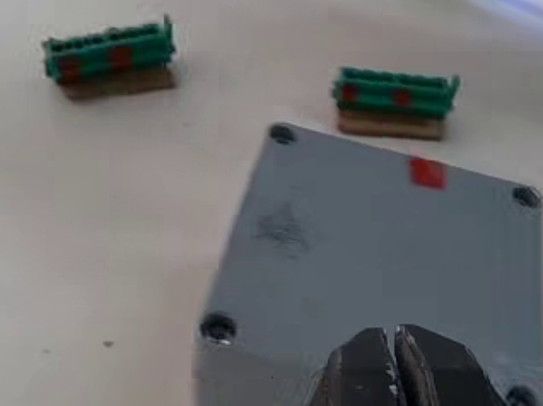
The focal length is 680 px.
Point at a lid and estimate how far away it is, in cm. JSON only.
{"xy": [385, 249], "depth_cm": 16.0}
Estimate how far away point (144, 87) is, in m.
0.25
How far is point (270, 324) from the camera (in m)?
0.14
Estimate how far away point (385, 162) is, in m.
0.18
